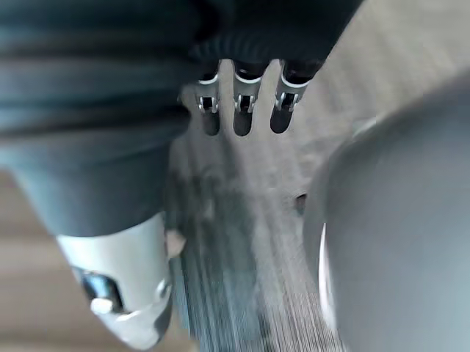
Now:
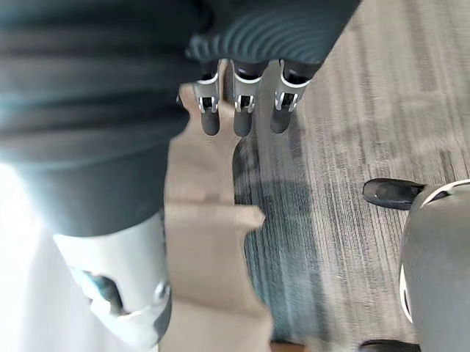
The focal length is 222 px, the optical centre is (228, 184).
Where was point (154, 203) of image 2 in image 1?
on the gripper
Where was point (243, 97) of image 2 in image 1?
on the gripper
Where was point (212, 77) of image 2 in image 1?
on the gripper
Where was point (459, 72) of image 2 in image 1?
[347, 92]
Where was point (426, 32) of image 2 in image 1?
hidden
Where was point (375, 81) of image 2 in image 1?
hidden
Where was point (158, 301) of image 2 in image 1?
on the gripper
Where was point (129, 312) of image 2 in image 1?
on the gripper
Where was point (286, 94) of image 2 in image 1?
on the gripper
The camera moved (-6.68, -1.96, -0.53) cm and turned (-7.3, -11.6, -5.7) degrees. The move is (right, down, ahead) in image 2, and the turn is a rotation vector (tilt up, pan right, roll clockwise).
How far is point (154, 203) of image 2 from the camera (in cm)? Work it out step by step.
Match in image 1: it moves with the camera, so can't triangulate
Depth ~ 6.4 cm
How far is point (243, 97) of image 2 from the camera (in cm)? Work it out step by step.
Match in image 1: it moves with the camera, so can't triangulate
Depth ~ 15.2 cm
